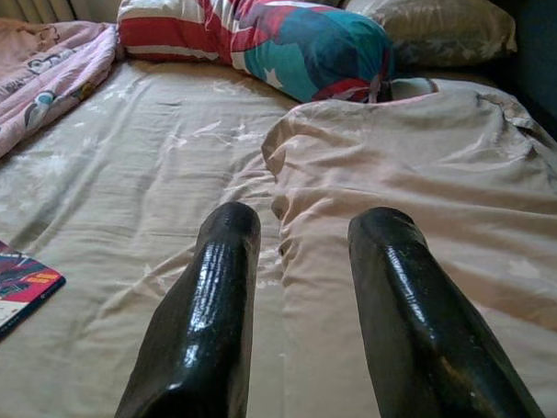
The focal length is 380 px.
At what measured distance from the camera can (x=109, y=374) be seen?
0.405 metres

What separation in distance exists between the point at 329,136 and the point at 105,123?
54.8cm

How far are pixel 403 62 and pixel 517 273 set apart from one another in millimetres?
712

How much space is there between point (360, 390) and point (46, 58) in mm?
1178

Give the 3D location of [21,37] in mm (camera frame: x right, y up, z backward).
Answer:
(-845, 565, -1191)

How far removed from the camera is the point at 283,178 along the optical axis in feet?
1.820

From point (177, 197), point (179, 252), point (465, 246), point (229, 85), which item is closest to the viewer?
point (465, 246)

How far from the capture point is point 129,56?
1103 mm

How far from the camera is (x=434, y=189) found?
1.458 feet

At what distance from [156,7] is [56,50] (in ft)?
1.130

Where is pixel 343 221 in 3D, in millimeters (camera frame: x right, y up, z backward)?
(74, -15, -424)

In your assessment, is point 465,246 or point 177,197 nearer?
point 465,246

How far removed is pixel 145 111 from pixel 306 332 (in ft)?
2.328

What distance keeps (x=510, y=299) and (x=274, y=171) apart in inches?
16.55

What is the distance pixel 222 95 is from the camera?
90.3 cm

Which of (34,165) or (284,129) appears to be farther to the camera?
(34,165)

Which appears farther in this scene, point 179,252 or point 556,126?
point 556,126

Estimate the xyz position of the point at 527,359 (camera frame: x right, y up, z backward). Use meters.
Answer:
(0.194, -0.118, -0.288)

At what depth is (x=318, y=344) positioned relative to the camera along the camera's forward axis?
12.77 inches

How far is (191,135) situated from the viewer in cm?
78.4

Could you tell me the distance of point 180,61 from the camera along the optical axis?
41.62 inches

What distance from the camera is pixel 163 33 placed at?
1.007m

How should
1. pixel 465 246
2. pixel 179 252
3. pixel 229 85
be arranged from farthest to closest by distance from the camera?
pixel 229 85 → pixel 179 252 → pixel 465 246
